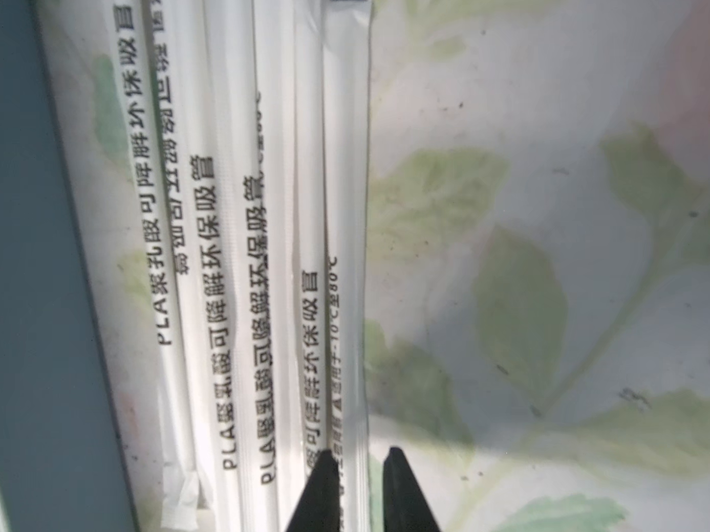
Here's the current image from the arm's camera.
**Question:** Tell me how far into the scene the outermost straw at (345, 160) sits, measured from the camera. Give it in cm. No need to be exact. Just the number.
**Answer:** 10

**Question:** distance from camera to the table at (600, 107) (cm)? No need to be exact. Just the number.
**Answer:** 9

**Question:** the depth at pixel (502, 446) (cm)? No need to be exact. Just the number.
**Answer:** 11

**Question:** So how far is the table at (600, 107) from pixel (366, 478) (cm)? No need to be exact. Just the number.
**Answer:** 12

**Question:** Work out how far pixel (552, 435) is from the camera's viewpoint. Give it in cm. No need to be exact. Just the number.
**Answer:** 11

